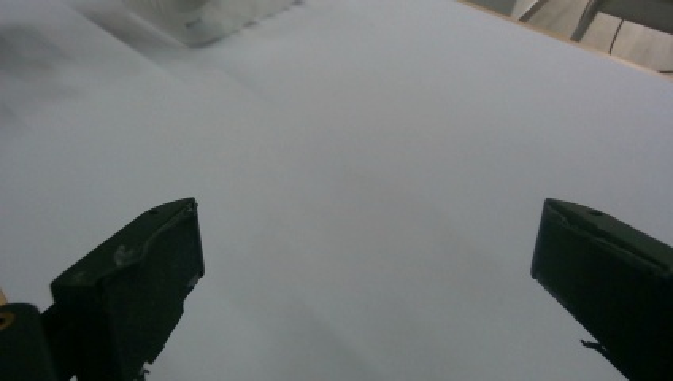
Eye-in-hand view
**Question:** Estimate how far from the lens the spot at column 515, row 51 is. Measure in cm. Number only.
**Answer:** 36.3

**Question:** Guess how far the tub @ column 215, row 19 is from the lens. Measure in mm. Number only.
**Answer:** 322

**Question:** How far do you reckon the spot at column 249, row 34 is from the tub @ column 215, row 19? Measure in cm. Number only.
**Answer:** 4.0

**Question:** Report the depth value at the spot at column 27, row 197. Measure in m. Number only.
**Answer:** 0.219

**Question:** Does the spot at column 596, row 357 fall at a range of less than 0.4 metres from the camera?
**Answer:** yes

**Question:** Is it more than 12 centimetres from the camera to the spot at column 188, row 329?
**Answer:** yes

